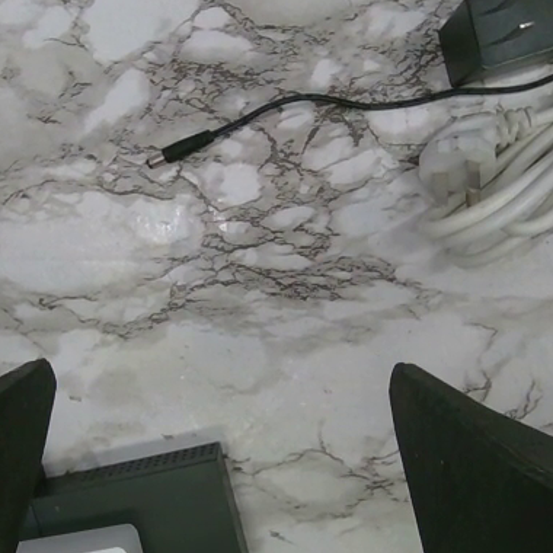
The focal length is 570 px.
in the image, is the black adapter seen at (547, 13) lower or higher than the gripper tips higher
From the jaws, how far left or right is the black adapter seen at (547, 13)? 5.2 in right
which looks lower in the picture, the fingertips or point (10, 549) point (10, 549)
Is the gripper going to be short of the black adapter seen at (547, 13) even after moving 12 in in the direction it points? no
